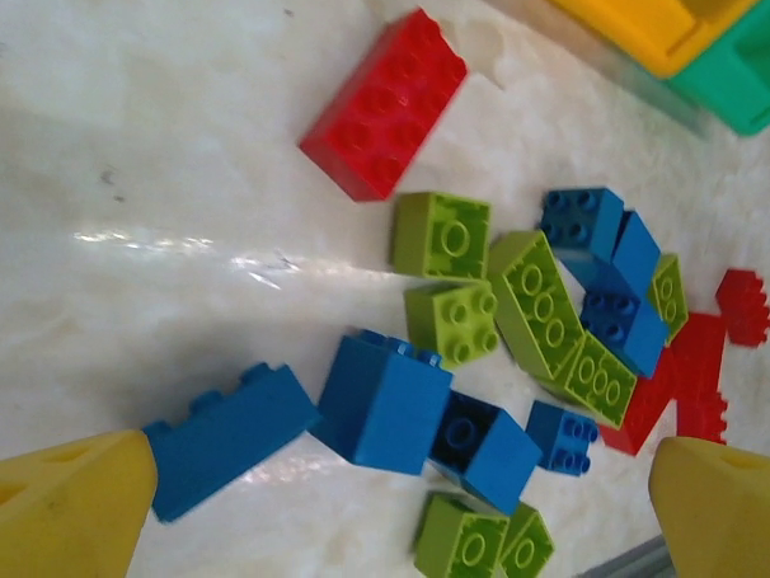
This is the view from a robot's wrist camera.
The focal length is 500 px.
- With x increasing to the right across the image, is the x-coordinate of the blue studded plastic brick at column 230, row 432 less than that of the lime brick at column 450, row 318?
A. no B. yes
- B
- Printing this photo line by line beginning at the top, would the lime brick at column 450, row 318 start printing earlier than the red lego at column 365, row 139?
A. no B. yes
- A
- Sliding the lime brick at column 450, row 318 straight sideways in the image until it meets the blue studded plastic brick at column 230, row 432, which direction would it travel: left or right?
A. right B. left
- B
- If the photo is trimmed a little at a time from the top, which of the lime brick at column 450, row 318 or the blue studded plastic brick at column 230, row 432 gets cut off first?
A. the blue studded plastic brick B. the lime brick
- B
